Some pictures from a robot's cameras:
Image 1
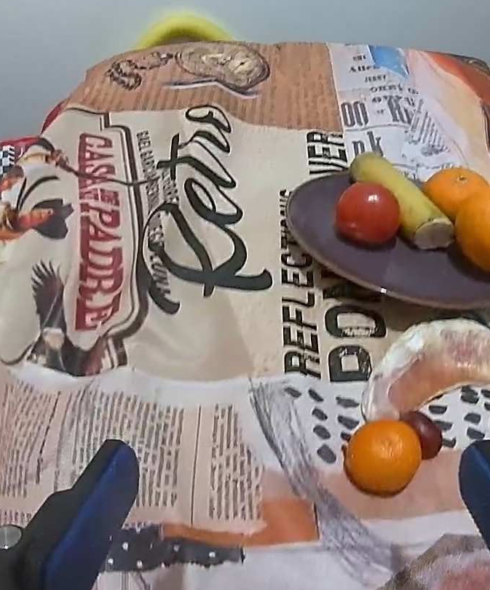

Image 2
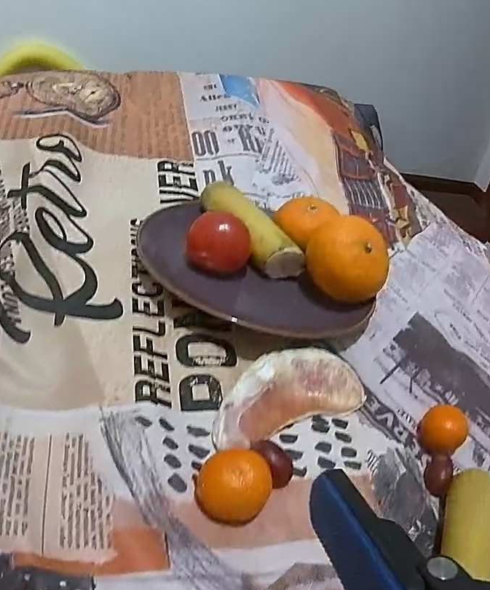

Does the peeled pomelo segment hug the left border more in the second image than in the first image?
yes
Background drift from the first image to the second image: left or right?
left
